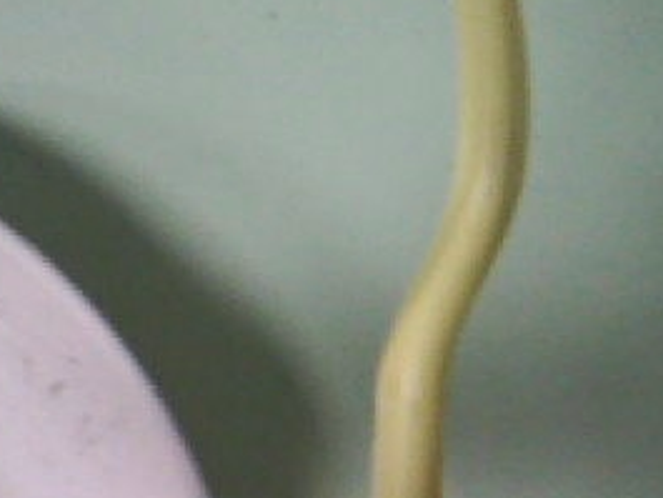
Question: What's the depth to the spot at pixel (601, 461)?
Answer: 195 millimetres

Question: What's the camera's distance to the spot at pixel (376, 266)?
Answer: 202 millimetres

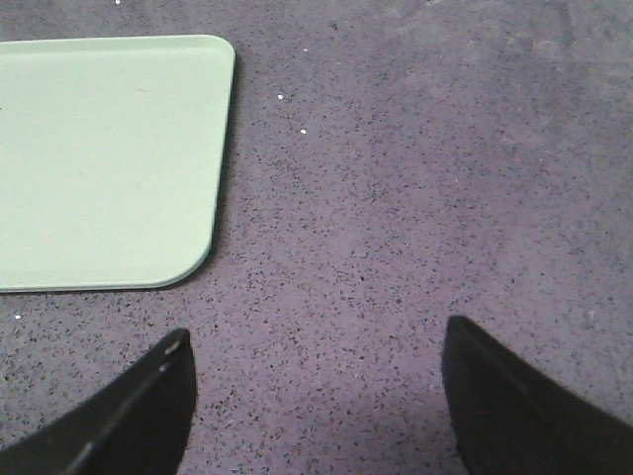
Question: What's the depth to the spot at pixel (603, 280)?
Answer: 307 millimetres

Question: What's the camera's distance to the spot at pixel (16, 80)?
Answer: 441 millimetres

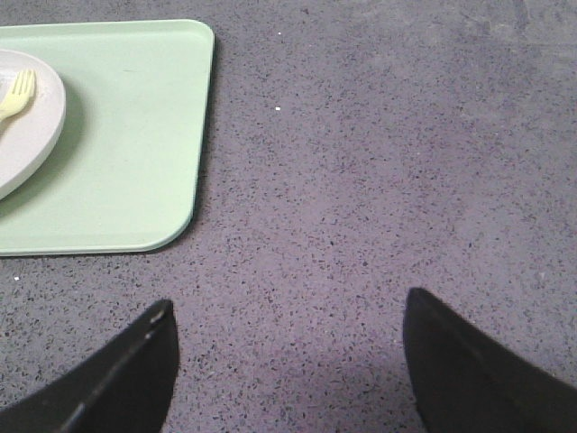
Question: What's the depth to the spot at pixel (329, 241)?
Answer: 311 millimetres

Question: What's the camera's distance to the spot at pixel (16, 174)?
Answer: 317 millimetres

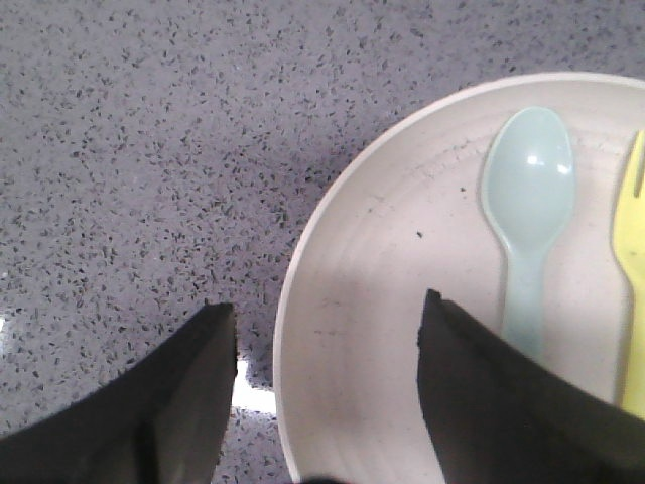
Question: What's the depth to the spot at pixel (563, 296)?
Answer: 187 millimetres

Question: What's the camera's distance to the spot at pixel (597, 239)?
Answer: 190 millimetres

